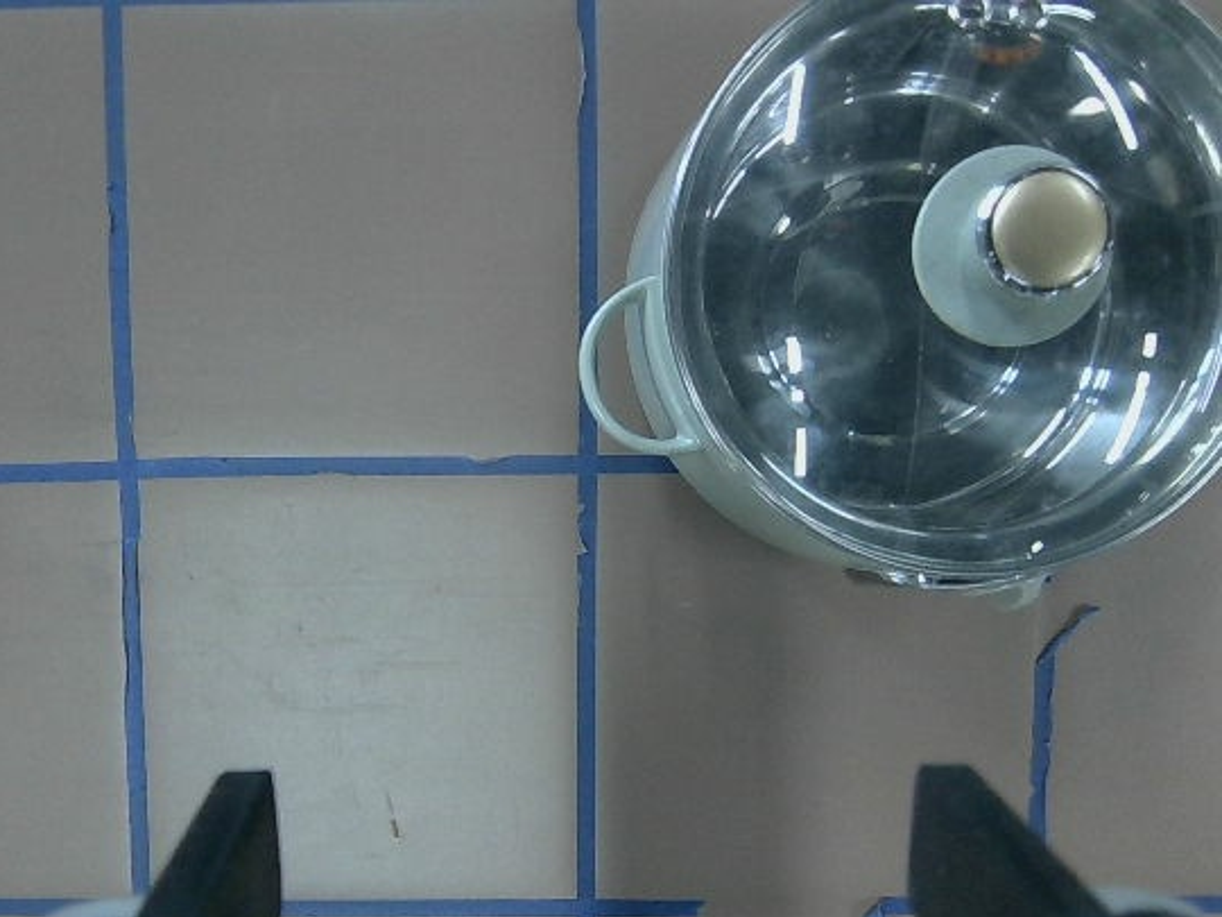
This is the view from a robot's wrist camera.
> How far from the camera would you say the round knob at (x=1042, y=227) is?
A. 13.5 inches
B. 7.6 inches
A
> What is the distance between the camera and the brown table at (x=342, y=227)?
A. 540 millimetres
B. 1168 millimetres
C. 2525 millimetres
A
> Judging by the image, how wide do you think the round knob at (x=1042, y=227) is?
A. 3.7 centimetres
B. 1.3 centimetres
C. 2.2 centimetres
A
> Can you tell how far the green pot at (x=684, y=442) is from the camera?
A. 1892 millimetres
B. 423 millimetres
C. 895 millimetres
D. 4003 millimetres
B
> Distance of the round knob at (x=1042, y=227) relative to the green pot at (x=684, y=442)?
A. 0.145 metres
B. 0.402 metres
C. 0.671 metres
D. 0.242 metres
A
